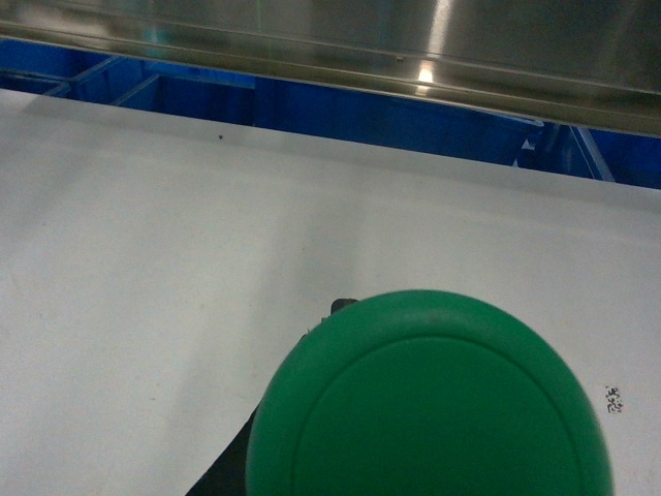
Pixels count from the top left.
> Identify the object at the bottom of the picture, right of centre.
It is a round green object that looks like a large push button or cap.
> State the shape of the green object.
The green object is round, with a raised rim.
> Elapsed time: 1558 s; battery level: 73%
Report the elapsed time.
The elapsed time is 1558 s.
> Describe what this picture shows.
A round green object with dark parts behind it is seen close up over a pale, flat surface, with a shiny metal bar and blue structures that look like bins at the top.
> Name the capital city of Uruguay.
Montevideo
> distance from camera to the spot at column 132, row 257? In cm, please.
32.6 cm
